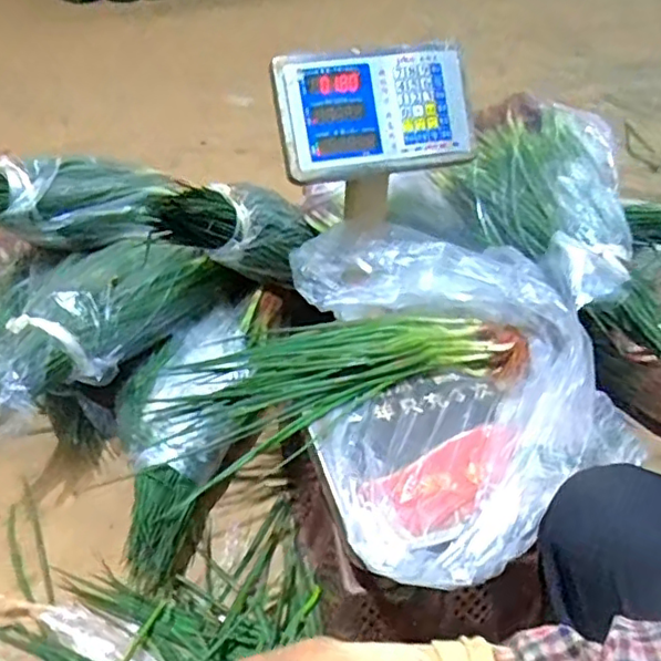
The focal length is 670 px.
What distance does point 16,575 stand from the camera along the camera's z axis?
0.871m

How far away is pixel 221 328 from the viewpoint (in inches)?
39.74

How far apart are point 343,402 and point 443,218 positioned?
1.257 ft

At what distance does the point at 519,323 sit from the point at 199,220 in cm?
46.2

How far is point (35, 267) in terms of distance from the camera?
1.147 metres

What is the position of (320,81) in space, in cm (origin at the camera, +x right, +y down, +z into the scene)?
(-1.2, -29.7, 78.7)

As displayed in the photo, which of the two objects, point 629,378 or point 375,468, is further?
point 629,378

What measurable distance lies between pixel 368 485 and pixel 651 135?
162.6 centimetres

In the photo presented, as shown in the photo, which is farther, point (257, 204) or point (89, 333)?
point (257, 204)

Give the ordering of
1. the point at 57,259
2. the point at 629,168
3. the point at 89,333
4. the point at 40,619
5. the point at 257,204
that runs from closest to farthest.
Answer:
the point at 40,619
the point at 89,333
the point at 257,204
the point at 57,259
the point at 629,168

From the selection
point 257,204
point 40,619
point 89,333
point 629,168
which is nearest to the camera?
point 40,619

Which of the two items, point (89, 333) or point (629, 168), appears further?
point (629, 168)

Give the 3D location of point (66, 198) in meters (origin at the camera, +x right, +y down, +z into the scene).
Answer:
(-0.435, -0.217, 1.085)

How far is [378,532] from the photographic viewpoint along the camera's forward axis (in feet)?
2.120

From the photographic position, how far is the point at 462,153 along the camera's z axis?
0.832 metres

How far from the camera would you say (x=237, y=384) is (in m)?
0.811

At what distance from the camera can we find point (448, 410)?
773 mm

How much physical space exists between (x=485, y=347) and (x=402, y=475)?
0.670ft

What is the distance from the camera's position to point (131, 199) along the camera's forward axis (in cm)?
115.2

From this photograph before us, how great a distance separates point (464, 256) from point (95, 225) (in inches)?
25.39

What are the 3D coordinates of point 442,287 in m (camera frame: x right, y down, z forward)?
(0.136, -0.053, 0.815)

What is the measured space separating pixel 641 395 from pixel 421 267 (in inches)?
16.51

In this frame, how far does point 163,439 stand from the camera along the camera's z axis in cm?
89.3
